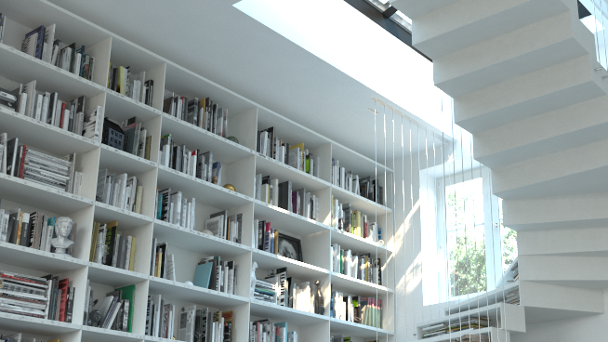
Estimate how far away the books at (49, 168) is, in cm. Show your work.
Opposite edges: (25, 165), (69, 171)
Actual size ≈ 25.9 cm
Size in the image = √((69 - 25)² + (171 - 165)²) = 44 px
Focal length ≈ 820 px
Depth = focal length · actual size / size in the image = 820 · 25.9 / 44 = 482.7 cm
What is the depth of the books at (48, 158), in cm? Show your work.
Opposite edges: (26, 152), (71, 166)
Actual size ≈ 27.3 cm
Size in the image = √((71 - 26)² + (166 - 152)²) = 47 px
Depth = focal length · actual size / size in the image = 820 · 27.3 / 47 = 476.3 cm
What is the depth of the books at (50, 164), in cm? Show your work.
Opposite edges: (27, 156), (69, 169)
Actual size ≈ 25.8 cm
Size in the image = √((69 - 27)² + (169 - 156)²) = 44 px
Depth = focal length · actual size / size in the image = 820 · 25.8 / 44 = 480.8 cm
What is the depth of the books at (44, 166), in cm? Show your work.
Opposite edges: (25, 163), (70, 170)
Actual size ≈ 26.1 cm
Size in the image = √((70 - 25)² + (170 - 163)²) = 46 px
Depth = focal length · actual size / size in the image = 820 · 26.1 / 46 = 465.3 cm
